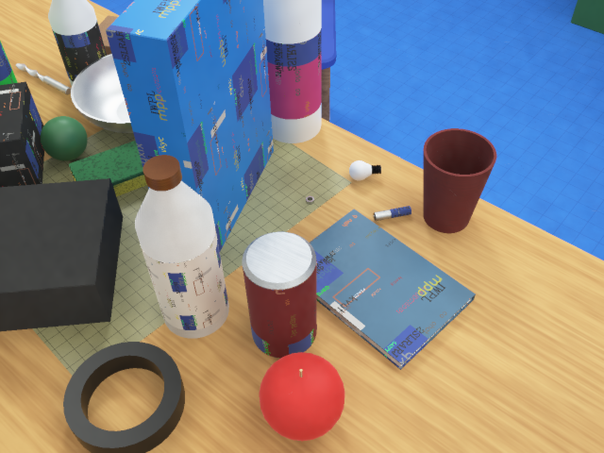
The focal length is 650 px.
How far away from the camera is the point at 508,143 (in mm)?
2209

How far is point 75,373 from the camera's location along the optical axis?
61.3 centimetres

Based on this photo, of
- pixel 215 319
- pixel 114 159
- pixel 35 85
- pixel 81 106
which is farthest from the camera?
pixel 35 85

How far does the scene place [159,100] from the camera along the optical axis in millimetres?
562

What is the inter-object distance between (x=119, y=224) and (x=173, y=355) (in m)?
0.19

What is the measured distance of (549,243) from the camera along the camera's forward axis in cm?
74.0

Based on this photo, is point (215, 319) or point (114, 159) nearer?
point (215, 319)

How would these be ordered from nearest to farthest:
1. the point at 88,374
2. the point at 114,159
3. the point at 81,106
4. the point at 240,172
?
the point at 88,374, the point at 240,172, the point at 114,159, the point at 81,106

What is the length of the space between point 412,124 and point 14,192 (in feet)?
5.74

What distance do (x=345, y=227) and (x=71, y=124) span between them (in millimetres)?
369

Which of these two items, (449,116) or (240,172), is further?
(449,116)

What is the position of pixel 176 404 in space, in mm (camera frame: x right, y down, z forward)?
(-113, 161, 590)

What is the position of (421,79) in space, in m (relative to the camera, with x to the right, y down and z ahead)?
(0.450, -0.553, 2.462)

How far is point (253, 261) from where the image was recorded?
22.58 inches

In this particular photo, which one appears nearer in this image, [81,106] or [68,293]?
[68,293]

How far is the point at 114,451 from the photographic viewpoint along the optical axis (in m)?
0.57

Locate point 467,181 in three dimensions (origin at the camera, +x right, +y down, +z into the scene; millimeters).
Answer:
(172, -46, 676)

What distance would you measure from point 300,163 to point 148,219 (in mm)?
318

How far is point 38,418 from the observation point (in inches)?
24.01

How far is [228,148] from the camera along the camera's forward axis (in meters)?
0.69

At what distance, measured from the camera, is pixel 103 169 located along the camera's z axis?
79.9cm

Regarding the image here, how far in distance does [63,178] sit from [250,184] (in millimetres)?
242

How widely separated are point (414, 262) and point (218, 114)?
0.26 m
